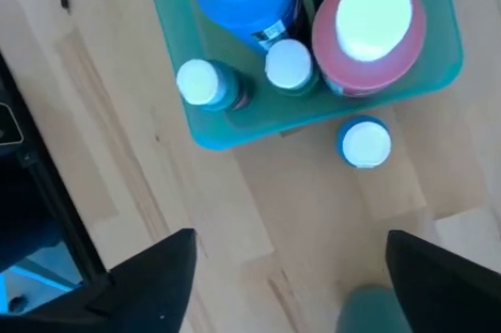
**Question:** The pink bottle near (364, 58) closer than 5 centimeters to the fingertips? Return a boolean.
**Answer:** false

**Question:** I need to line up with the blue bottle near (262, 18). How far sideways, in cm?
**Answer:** Something like 1.1 centimeters to the left.

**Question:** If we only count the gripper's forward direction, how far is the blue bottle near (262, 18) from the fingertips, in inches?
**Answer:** Roughly 3.4 inches.

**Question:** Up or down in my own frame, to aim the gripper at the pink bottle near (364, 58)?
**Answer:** Move the gripper up.

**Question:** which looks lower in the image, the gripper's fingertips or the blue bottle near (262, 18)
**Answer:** In the image, the gripper's fingertips appear lower than the blue bottle near (262, 18).

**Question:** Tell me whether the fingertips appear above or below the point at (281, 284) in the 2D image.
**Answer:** In the 2D image, the fingertips are above the point at (281, 284).

